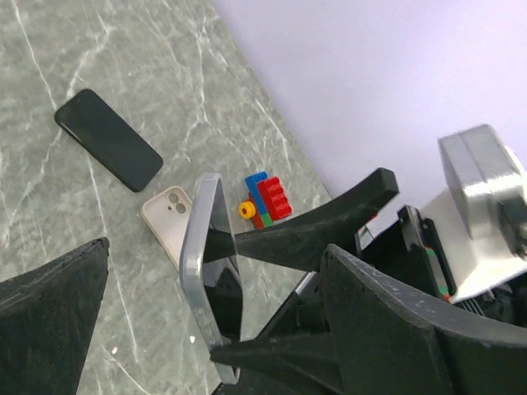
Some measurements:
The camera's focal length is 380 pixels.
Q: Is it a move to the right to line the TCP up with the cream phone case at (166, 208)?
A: No.
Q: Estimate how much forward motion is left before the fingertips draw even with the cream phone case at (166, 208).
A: Approx. 25.4 cm.
